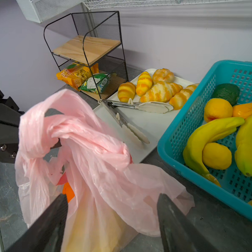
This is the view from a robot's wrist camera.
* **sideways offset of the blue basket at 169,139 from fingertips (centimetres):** 12.5 right
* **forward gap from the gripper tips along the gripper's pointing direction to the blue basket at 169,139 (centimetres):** 18.6
